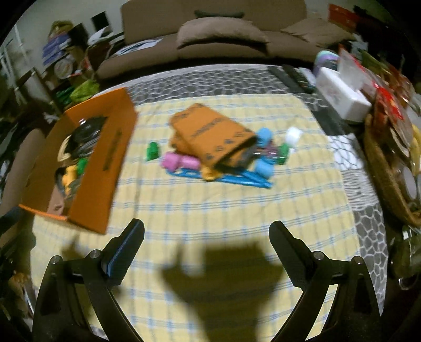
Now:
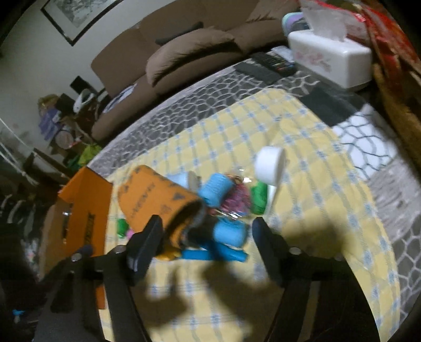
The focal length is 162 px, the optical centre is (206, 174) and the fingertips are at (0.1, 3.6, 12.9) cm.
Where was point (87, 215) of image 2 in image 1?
[116, 132]
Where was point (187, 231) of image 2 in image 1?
[245, 155]
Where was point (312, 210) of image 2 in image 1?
[309, 172]
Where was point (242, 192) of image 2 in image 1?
[274, 146]
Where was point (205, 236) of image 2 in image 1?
[244, 167]
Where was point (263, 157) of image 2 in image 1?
[292, 132]
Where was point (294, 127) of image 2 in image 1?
[304, 125]
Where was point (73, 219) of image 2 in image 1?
[106, 130]
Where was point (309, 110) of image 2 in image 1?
[316, 120]
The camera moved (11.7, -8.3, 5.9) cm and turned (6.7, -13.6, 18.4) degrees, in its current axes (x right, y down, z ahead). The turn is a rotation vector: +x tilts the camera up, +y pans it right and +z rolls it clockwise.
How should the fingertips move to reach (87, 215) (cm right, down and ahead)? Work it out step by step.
In image 1: (116, 132)
Lens distortion: too large to triangulate
Depth: about 24.4 cm
Right of the camera: about -23.2 cm
Down from the camera: about 8.0 cm
From the fingertips = (right, down, depth) - fingertips = (-23.2, 8.0, 24.4) - (0.1, 3.6, 12.9) = (-23.3, 4.4, 11.5) cm
Would closing now pinch that exact spot? no
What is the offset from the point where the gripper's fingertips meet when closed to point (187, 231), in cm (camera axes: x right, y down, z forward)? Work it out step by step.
In image 1: (245, 155)
Lens distortion: small
Corrected for the turn = (245, 155) rotated by (-6.7, 13.6, -18.4) degrees = (282, 154)
Disparity in x = 282 - 187 = 95 px
Pixels from centre = 282 - 206 = 76 px
Depth = (focal length * move right - pixels from centre * move ahead) / disparity = (162 * 11.7 - 76 * 5.9) / 95 = (1895.4 - 448.4) / 95 = 1447 / 95 = 15.2 cm
Right of the camera: about -1.9 cm
Down from the camera: about 5.7 cm
From the fingertips = (right, down, depth) - fingertips = (-1.9, 5.7, 15.2) - (0.1, 3.6, 12.9) = (-2.0, 2.1, 2.3) cm
Would closing now pinch that exact spot? no
